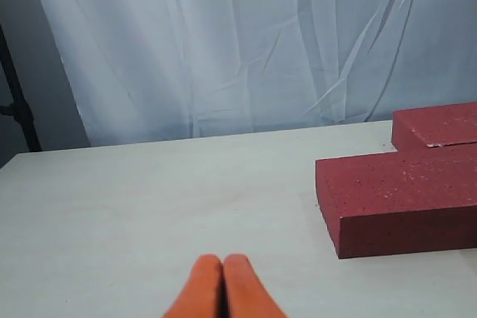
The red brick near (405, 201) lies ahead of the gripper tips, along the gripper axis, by 26 cm.
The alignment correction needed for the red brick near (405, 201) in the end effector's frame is 18 cm right and 9 cm down.
